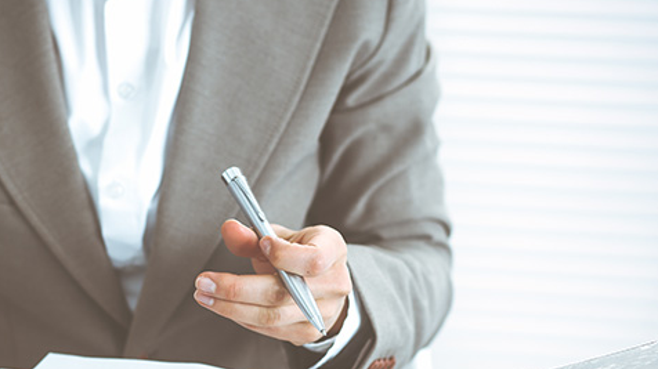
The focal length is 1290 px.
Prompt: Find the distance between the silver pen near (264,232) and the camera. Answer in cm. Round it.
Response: From the viewpoint of this photo, the silver pen near (264,232) is 85 cm away.

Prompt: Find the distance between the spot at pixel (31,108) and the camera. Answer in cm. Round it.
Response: From the viewpoint of this photo, the spot at pixel (31,108) is 114 cm away.

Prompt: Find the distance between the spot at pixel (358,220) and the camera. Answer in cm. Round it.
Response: From the viewpoint of this photo, the spot at pixel (358,220) is 118 cm away.

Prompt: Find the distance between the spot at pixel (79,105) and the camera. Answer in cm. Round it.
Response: From the viewpoint of this photo, the spot at pixel (79,105) is 117 cm away.

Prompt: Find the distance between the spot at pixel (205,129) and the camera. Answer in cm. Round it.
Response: From the viewpoint of this photo, the spot at pixel (205,129) is 112 cm away.

